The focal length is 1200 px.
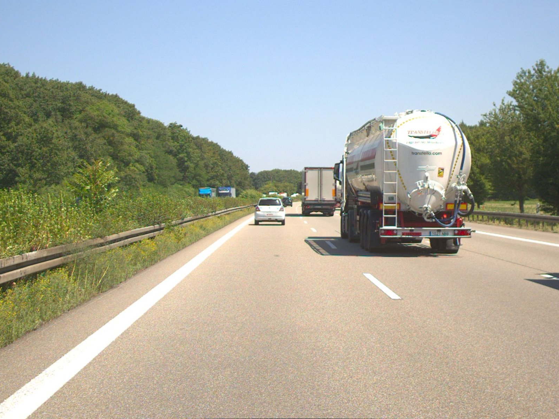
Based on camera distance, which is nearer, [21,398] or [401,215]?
[21,398]

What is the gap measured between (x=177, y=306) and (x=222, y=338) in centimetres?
363

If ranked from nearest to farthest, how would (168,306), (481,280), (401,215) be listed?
(168,306)
(481,280)
(401,215)

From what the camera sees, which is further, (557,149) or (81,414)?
(557,149)

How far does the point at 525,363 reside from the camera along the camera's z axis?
36.0 ft

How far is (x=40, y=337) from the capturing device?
41.7ft

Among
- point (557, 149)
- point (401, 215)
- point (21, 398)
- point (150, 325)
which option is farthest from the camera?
point (557, 149)

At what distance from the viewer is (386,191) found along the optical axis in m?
31.5

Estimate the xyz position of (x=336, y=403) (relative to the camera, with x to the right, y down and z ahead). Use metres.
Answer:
(0.41, 1.40, 8.71)

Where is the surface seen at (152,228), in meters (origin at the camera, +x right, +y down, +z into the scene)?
(-3.19, 0.47, 30.16)

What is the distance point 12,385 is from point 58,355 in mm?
1980

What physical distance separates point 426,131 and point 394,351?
1822 cm

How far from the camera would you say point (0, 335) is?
1175 centimetres

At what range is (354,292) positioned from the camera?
61.9ft

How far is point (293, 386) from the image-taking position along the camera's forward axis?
9619 millimetres

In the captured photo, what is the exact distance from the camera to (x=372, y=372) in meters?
10.5

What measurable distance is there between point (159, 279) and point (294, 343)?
29.5 feet

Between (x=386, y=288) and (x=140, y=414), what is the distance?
1183cm

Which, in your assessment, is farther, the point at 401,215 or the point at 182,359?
the point at 401,215

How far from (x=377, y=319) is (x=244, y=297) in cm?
357

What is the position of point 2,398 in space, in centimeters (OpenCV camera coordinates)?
(-206, 140, 891)

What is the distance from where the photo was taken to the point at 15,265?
48.4 ft

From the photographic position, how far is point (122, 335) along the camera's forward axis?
12964mm
